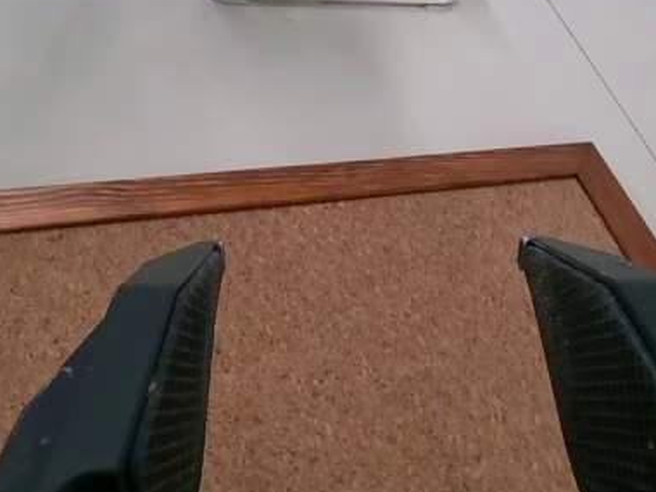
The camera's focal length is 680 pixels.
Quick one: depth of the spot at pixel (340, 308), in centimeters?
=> about 23.3 cm
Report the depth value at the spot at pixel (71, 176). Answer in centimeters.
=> about 25.0 cm
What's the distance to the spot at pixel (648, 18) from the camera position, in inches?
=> about 15.7 in
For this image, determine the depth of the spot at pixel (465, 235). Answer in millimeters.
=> about 263 mm
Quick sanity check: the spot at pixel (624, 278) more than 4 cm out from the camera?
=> yes
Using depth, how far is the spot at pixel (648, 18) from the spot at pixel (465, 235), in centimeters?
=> about 23.5 cm
